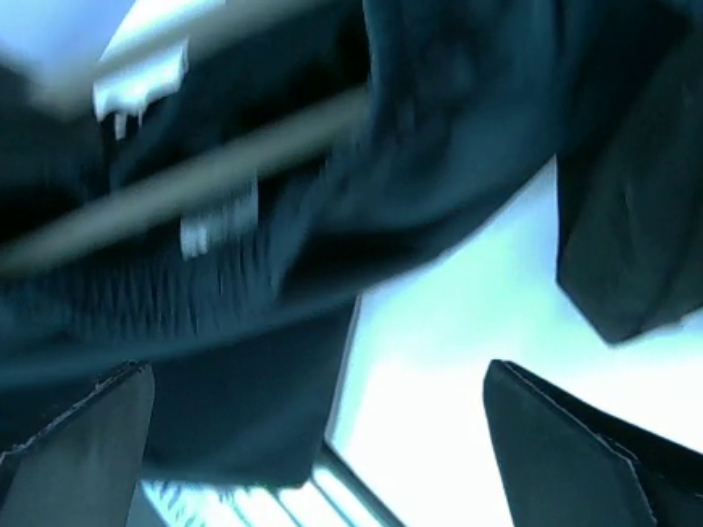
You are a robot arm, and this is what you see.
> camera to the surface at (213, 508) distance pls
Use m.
0.462
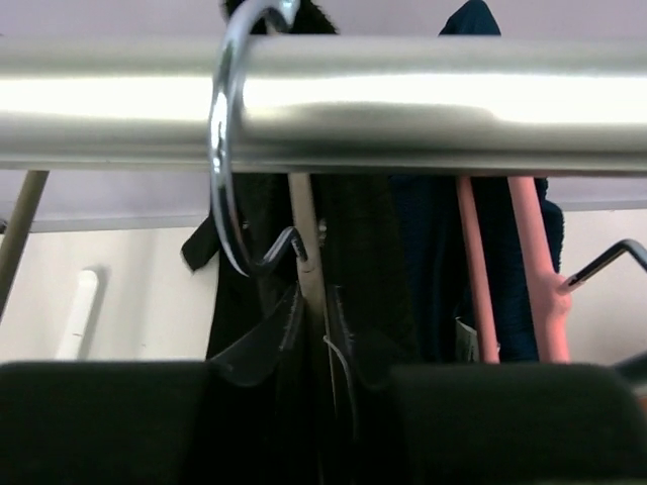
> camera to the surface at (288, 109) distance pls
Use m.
0.083
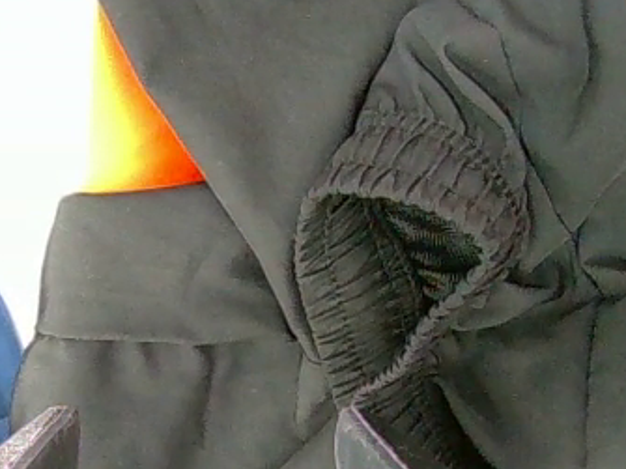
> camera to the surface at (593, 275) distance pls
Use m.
0.240
